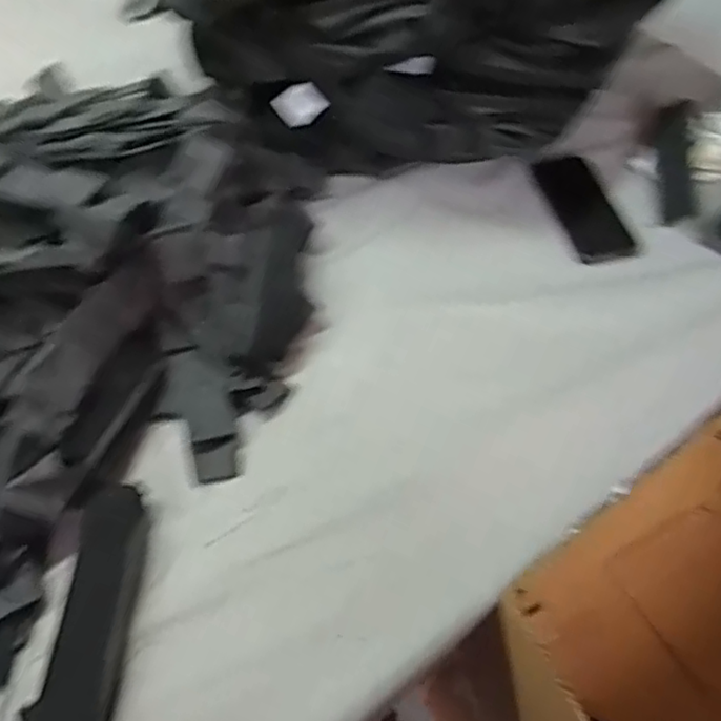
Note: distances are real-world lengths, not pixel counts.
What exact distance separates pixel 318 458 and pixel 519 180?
42.1 cm

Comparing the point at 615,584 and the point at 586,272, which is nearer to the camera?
the point at 586,272

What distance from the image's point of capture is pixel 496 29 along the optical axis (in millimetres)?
707

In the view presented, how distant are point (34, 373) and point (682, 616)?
0.885 meters

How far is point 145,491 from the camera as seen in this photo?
0.573 m

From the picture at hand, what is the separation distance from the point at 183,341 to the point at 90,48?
59.8 centimetres

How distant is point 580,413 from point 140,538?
0.382m

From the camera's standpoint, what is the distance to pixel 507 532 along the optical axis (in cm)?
53.2

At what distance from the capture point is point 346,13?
0.632 meters

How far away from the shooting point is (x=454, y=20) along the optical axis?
69.7 centimetres

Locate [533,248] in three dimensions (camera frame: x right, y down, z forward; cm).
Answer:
(18.5, -12.0, 70.7)

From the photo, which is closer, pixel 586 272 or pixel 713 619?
pixel 586 272

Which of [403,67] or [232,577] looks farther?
[403,67]

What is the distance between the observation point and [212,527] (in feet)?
1.854

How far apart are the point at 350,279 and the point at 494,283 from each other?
149 millimetres

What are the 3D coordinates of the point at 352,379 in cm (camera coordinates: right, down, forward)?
(-0.7, 1.8, 62.9)

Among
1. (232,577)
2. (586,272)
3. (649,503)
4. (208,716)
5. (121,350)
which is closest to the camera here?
(208,716)

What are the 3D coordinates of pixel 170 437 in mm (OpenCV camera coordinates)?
(-165, 67, 600)

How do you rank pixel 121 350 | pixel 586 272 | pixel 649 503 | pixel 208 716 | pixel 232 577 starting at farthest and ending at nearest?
pixel 649 503, pixel 586 272, pixel 121 350, pixel 232 577, pixel 208 716

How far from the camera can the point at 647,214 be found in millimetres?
750

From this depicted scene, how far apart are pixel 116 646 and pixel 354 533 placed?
191mm

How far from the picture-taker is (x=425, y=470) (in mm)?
576

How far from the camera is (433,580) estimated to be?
0.525 meters
